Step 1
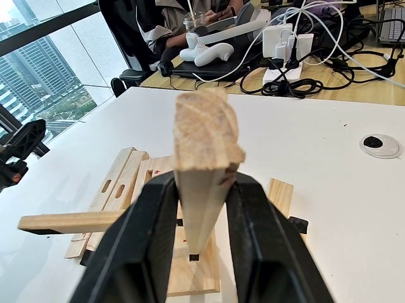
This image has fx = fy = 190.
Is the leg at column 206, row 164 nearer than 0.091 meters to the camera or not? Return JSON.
{"estimate": true}
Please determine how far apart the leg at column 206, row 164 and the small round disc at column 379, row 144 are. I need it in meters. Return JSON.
{"estimate_m": 0.388}
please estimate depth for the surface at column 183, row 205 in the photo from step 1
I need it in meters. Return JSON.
{"estimate_m": 0.090}
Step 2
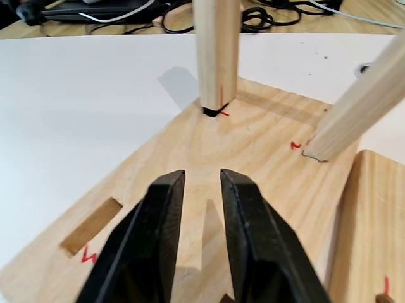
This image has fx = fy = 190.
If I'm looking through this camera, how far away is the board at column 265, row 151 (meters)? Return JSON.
{"estimate_m": 0.143}
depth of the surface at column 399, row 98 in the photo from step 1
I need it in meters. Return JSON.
{"estimate_m": 0.390}
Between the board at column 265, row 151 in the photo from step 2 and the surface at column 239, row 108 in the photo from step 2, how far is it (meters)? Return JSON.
{"estimate_m": 0.051}
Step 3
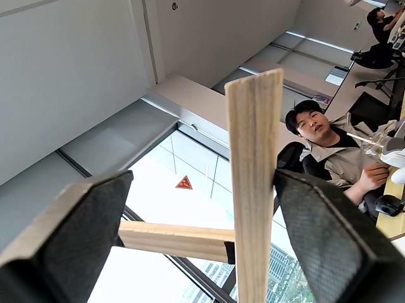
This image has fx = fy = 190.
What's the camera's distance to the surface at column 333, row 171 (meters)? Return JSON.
{"estimate_m": 1.018}
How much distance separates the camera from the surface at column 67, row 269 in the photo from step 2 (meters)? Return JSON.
{"estimate_m": 0.101}
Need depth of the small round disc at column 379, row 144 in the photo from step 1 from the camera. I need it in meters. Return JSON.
{"estimate_m": 0.319}
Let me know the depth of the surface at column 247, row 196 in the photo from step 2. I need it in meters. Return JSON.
{"estimate_m": 0.071}
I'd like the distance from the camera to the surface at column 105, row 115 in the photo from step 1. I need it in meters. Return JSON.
{"estimate_m": 0.622}
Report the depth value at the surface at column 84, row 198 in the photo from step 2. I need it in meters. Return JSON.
{"estimate_m": 0.125}
